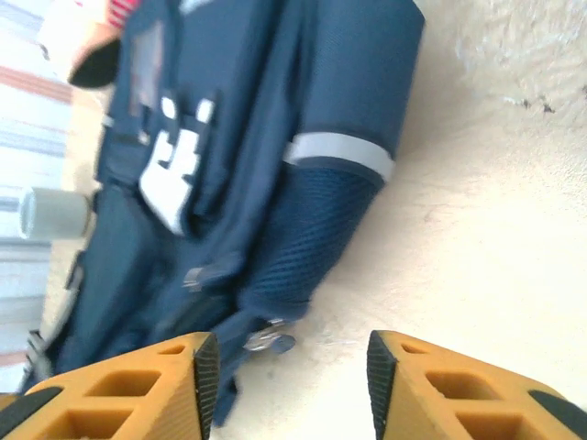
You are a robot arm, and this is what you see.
Say the depth of pixel (483,290).
(a) 7.1in (b) 3.6in (c) 27.1in (d) 13.8in
a
Say the depth of pixel (494,122).
(a) 5.1in (b) 7.2in
b
Say the depth of pixel (424,100).
(a) 4.8in (b) 8.2in
b
Say the depth of pixel (472,170).
(a) 4.9in (b) 7.4in (c) 3.3in
b
Say the depth of pixel (556,129).
(a) 4.1in (b) 10.2in (c) 6.5in (d) 2.6in
c
Say the depth of pixel (584,247).
(a) 6.1in (b) 3.7in
a
